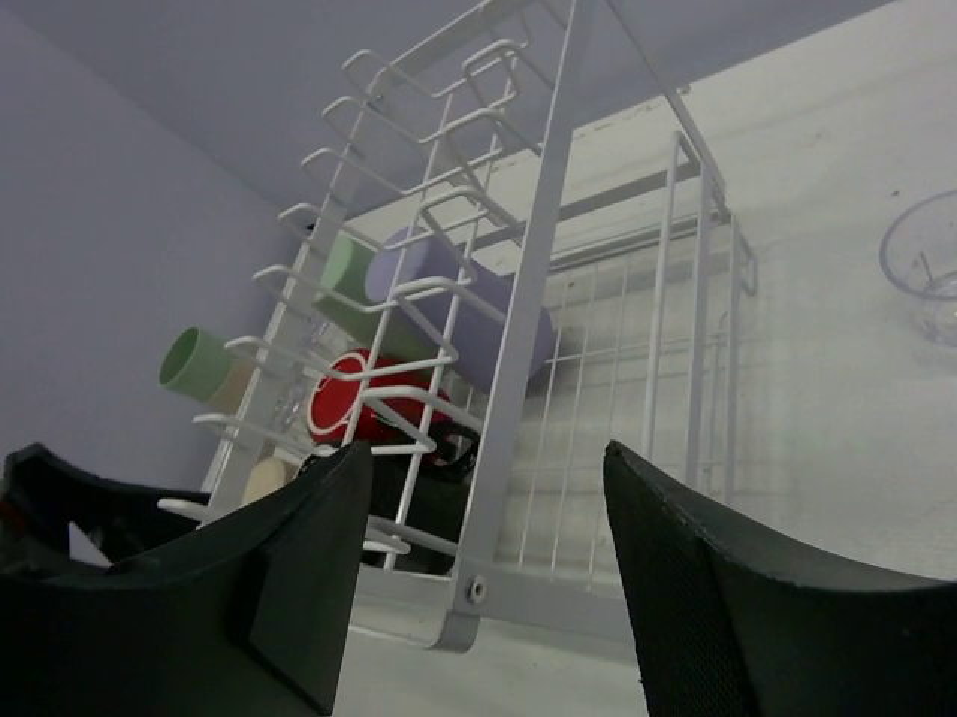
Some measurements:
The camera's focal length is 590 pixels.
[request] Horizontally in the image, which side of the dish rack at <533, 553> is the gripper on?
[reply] left
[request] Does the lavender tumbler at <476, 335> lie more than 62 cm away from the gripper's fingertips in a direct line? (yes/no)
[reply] no
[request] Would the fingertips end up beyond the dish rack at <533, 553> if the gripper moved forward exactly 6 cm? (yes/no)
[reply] no
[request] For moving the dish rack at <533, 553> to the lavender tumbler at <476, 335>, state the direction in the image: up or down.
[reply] up
